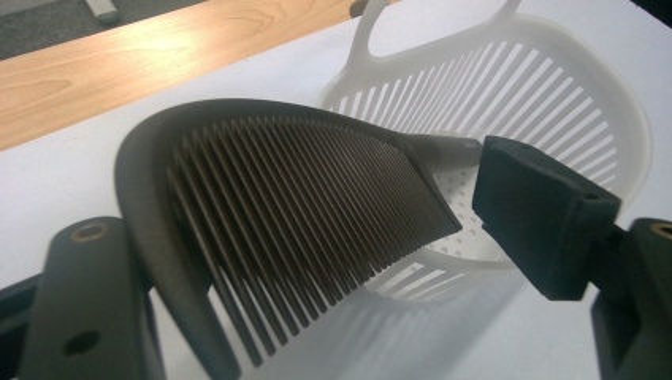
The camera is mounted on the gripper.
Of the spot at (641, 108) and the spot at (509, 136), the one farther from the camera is the spot at (509, 136).
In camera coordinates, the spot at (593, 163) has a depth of 15.9 cm.
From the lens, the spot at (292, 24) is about 30.4 cm away.
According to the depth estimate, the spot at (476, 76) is 18.1 cm from the camera.
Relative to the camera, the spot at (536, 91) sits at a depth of 17.7 cm.
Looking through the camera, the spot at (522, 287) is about 19.9 cm away.
